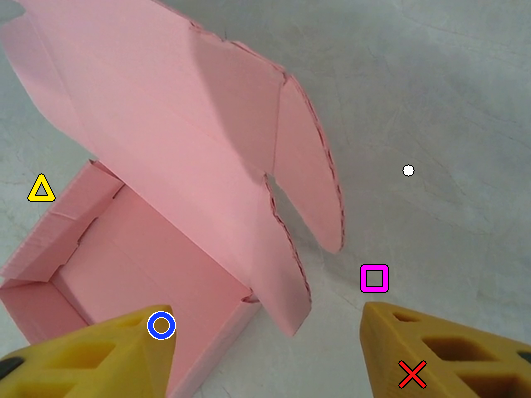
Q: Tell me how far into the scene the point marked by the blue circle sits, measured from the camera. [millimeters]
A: approximately 84 millimetres
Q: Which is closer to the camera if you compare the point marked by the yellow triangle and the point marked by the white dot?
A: the point marked by the white dot
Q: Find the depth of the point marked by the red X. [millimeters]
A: approximately 63 millimetres
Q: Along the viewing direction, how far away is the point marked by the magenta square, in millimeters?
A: approximately 208 millimetres
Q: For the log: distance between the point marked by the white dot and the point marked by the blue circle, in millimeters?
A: approximately 191 millimetres
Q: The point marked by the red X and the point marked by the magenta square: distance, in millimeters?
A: approximately 152 millimetres
